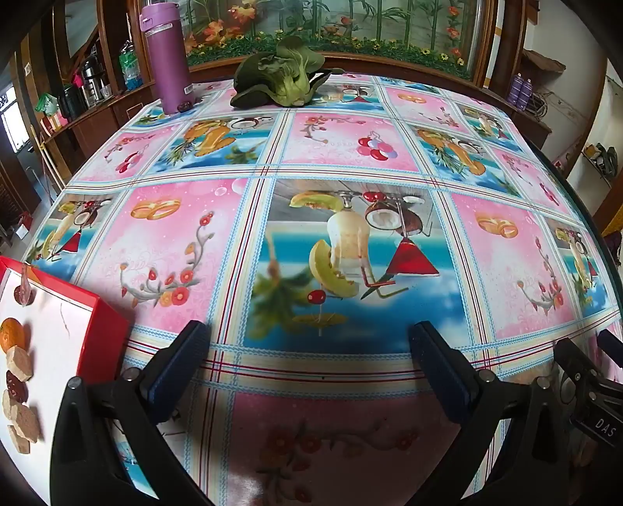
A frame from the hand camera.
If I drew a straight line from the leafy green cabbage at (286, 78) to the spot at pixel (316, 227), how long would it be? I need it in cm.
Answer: 22.3 cm
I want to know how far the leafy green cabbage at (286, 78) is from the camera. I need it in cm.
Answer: 23.7 cm
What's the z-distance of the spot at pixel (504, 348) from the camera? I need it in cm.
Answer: 10.0 cm
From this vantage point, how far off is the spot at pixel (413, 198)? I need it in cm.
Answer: 16.9 cm
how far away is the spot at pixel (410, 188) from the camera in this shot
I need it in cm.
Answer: 17.6 cm
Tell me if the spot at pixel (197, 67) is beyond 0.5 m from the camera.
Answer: yes
